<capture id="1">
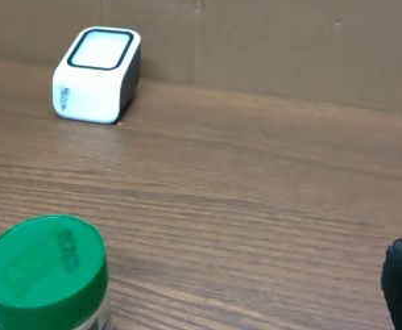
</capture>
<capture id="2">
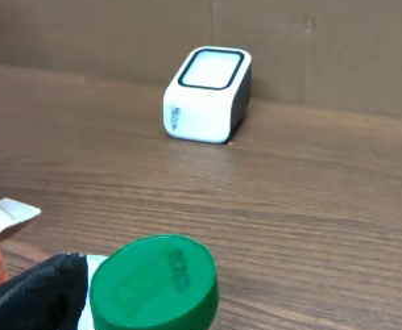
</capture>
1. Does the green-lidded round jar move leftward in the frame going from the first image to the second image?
No
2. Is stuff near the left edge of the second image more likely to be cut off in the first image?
Yes
